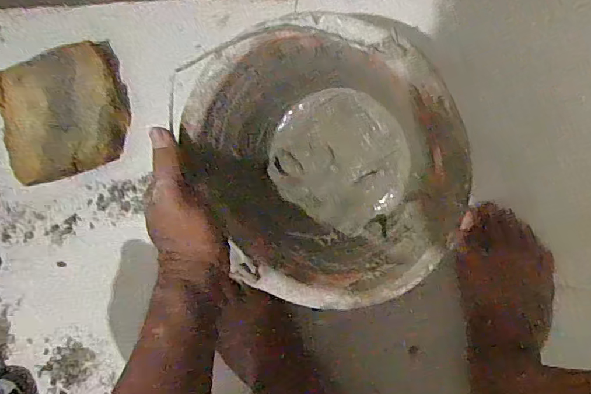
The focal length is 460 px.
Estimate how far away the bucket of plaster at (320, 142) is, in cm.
45.8
